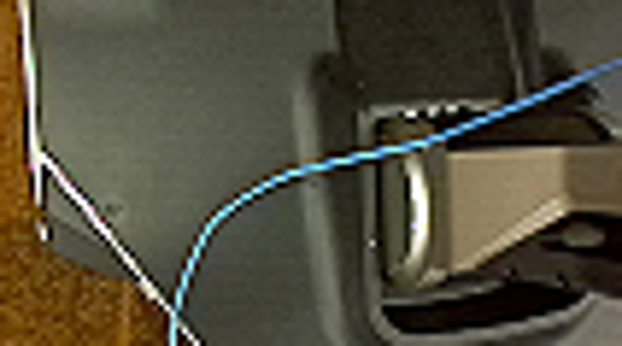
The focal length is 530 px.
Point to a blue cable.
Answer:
[237, 202]

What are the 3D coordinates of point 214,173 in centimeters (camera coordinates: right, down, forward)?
(-7.2, 0.0, 39.1)

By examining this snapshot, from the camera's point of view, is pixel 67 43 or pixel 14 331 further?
pixel 14 331

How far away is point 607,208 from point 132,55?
316 mm

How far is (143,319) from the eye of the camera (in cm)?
67.6

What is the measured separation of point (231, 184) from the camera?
39.2cm

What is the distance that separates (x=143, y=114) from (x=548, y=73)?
353 millimetres

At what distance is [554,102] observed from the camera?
0.447m

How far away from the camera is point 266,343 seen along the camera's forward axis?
15.19 inches

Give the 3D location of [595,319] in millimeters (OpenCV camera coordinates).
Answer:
(257, 133, 483)

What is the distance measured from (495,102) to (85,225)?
0.368m

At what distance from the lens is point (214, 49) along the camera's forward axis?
402 millimetres

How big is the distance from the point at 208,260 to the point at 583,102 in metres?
0.328

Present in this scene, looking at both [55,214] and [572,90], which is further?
[572,90]

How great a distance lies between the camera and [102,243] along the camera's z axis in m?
0.378

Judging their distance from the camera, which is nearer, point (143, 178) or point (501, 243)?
point (501, 243)

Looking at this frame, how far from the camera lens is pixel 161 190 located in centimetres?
38.1

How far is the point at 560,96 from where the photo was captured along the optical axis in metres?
0.462
